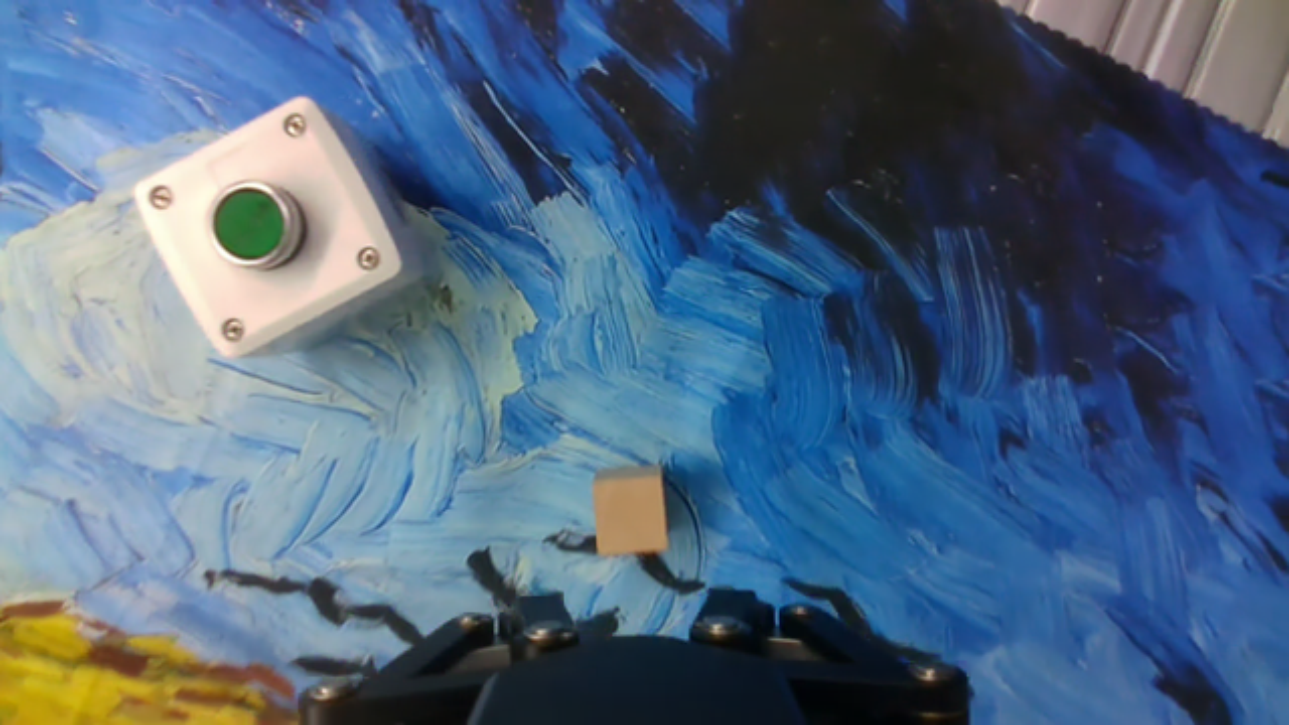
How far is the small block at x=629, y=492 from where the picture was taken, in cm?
~36.2 centimeters
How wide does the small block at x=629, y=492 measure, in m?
~0.028 meters
